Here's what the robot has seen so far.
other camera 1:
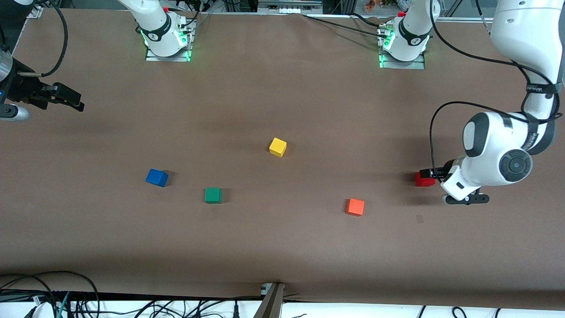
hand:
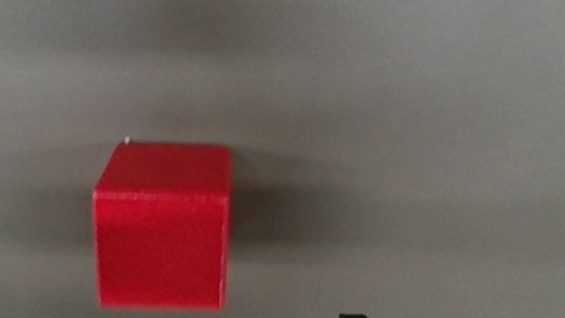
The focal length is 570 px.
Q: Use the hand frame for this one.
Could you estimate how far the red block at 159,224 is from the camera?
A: approximately 0.202 m
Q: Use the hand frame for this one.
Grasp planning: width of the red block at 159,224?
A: approximately 0.048 m
